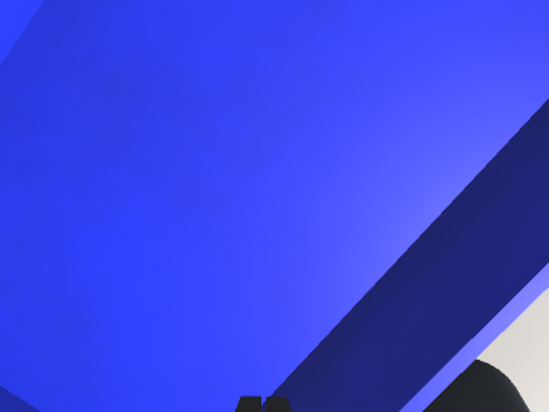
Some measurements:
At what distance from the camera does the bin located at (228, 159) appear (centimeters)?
Its depth is about 24.4 cm.
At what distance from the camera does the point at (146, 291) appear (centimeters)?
Its depth is about 26.1 cm.
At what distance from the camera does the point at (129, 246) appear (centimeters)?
Its depth is about 25.5 cm.
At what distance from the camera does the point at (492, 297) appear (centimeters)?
Its depth is about 18.7 cm.
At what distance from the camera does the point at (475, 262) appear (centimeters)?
Its depth is about 20.6 cm.
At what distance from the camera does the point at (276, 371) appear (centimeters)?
Its depth is about 27.2 cm.
